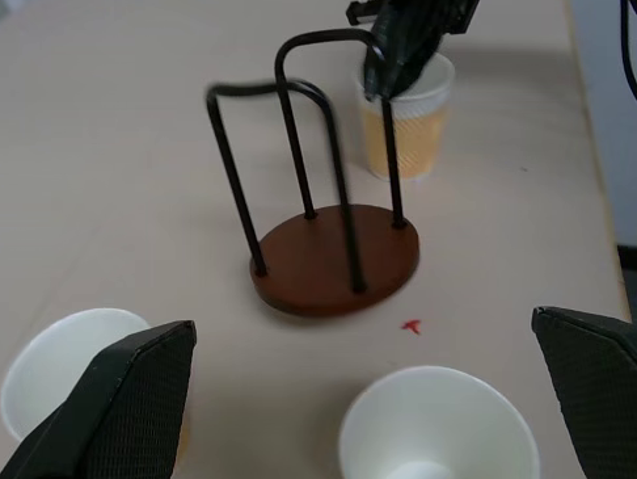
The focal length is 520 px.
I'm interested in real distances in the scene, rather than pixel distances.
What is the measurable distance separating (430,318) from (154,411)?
261 mm

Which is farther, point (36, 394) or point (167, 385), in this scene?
point (36, 394)

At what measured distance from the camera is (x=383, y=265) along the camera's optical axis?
0.303m

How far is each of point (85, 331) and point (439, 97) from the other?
0.261 metres

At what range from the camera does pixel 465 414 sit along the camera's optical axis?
0.721 feet

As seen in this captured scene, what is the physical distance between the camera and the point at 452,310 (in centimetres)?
32.4

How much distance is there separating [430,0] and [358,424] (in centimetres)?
21.8

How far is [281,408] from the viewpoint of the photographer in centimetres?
28.8

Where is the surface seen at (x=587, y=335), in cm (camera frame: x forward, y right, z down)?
(8.4, 4.4, 1.6)

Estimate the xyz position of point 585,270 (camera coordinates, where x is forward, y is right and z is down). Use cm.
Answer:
(33.4, 17.1, 2.0)

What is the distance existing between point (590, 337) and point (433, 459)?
7.25 inches

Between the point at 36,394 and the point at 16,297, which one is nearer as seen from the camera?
the point at 36,394

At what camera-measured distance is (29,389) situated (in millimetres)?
224

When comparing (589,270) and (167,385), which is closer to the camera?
(167,385)

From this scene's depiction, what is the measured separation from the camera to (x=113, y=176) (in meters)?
0.437

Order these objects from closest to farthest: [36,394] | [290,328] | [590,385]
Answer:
1. [590,385]
2. [36,394]
3. [290,328]

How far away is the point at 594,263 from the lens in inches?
13.29

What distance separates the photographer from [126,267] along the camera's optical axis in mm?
371

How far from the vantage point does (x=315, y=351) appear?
0.313m

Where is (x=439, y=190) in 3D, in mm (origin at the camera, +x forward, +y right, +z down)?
(397, 91, -36)

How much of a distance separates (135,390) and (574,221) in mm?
358

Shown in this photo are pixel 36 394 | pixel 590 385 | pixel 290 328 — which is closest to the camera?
pixel 590 385
